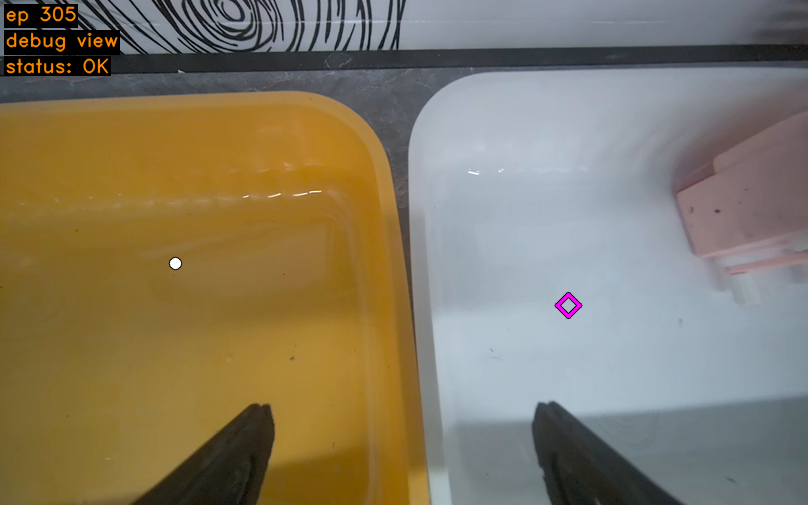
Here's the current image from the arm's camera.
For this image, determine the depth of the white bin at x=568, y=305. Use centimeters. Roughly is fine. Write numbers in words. Twenty centimetres.
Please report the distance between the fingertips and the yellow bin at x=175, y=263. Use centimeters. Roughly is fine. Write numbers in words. Nineteen centimetres.
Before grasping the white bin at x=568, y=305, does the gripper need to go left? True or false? False.
